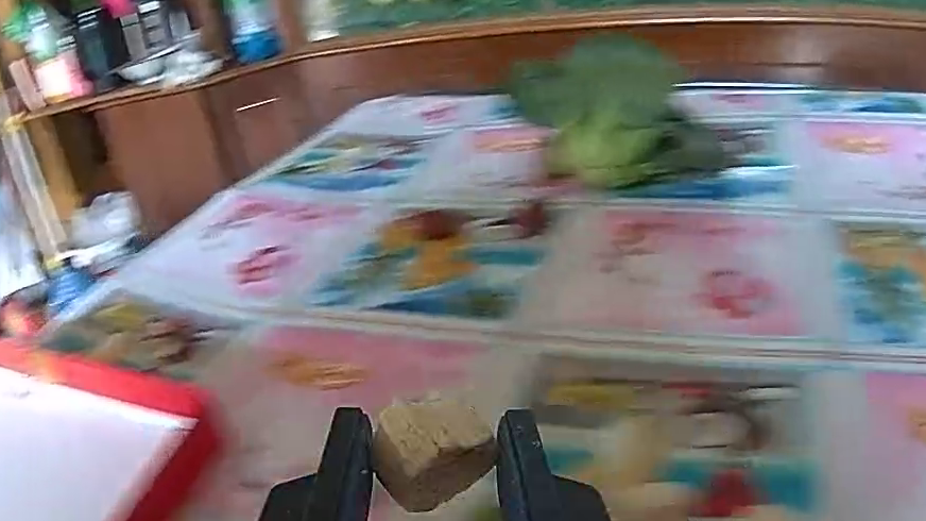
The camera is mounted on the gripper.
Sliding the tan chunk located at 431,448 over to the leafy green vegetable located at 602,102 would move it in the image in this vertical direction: up.
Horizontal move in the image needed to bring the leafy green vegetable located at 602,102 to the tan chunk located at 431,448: left.
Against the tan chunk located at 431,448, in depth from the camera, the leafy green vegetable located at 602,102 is farther.
